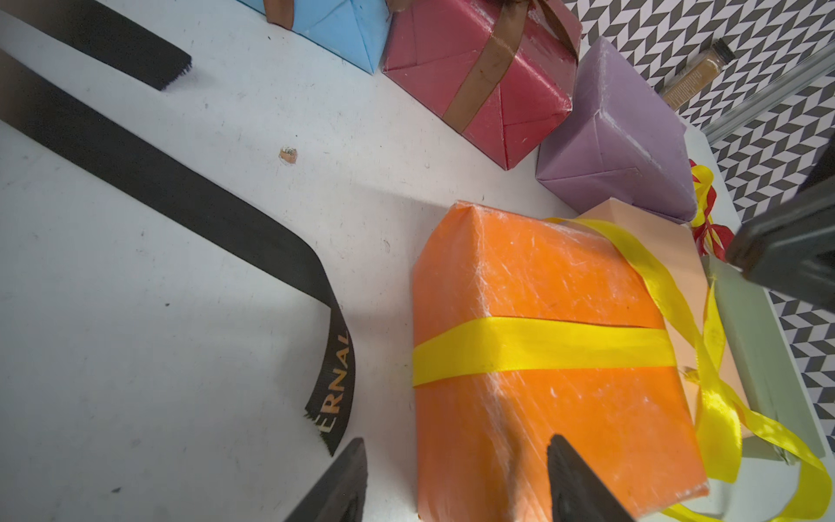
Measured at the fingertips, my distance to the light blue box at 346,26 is 24 centimeters.
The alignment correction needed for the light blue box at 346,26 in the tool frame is 6 centimeters left and 14 centimeters up.
